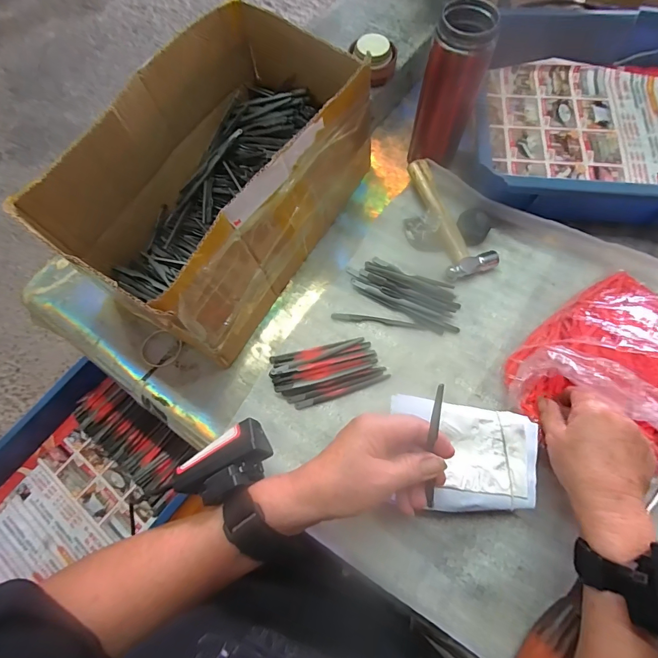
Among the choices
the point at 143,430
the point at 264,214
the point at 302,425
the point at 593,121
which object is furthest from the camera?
the point at 143,430

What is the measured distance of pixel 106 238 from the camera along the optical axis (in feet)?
1.312

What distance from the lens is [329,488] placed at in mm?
264

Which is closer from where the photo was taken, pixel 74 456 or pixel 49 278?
pixel 49 278

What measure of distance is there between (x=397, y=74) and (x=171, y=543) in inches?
22.05

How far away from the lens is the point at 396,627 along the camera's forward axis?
392 millimetres

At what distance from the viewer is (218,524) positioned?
0.888 feet

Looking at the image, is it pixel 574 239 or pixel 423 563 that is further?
pixel 574 239

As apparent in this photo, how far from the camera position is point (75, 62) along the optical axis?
1283 millimetres

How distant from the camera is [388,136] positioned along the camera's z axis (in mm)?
513

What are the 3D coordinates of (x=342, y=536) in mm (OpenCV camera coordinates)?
(13, 187, 351)

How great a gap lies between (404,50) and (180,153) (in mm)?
318

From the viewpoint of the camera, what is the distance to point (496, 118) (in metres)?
0.509

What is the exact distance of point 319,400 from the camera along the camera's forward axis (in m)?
0.400

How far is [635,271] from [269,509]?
0.467 m

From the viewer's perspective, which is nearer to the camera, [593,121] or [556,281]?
[556,281]

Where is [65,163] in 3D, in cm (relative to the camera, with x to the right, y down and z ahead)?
(-22.7, -14.3, 32.7)

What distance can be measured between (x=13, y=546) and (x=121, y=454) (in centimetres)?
20.6

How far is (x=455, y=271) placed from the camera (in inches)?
16.81

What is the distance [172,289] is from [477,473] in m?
0.296

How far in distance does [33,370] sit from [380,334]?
970 mm

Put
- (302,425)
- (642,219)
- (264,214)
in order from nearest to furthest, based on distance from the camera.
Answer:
(264,214) < (302,425) < (642,219)

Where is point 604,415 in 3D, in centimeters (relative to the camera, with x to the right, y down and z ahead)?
(22.0, 6.8, 30.5)
